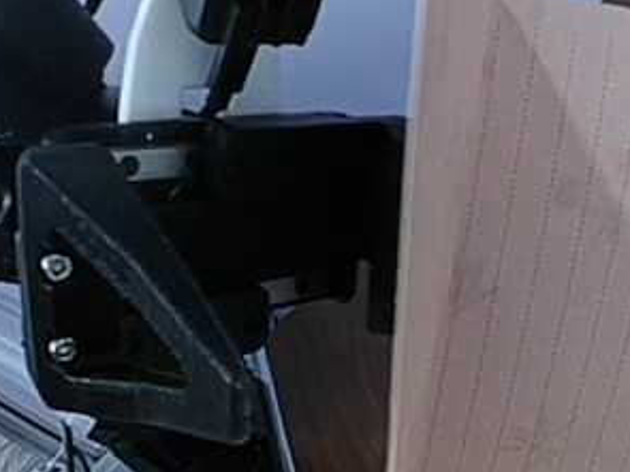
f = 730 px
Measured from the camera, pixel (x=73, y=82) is 23.8cm away.
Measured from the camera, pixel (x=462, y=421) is 16.1cm away.
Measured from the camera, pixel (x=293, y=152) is 20.2cm away.
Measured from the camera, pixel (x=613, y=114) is 14.1cm away.
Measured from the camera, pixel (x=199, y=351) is 12.6cm away.
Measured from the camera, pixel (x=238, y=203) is 20.1cm away.
